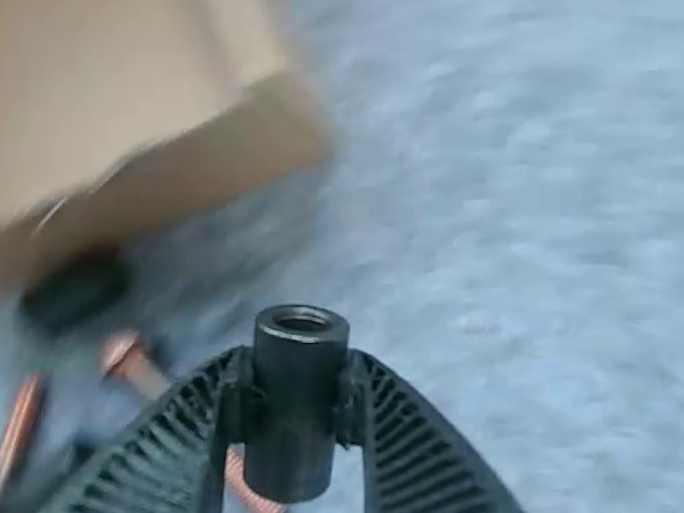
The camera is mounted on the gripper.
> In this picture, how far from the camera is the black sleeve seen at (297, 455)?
Approx. 11.8 cm
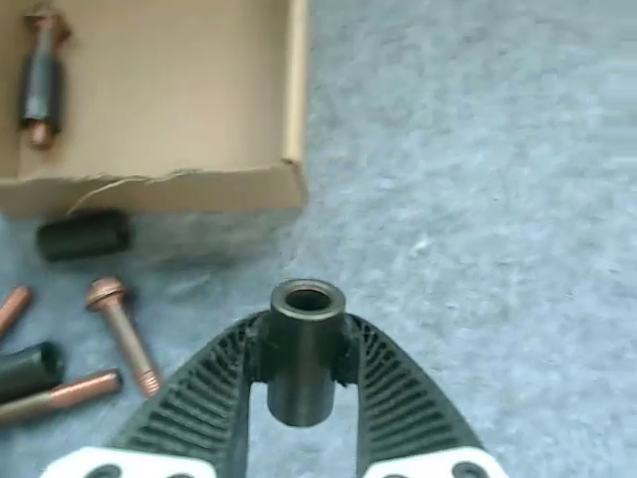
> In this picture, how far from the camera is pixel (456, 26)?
Approx. 23.9 cm
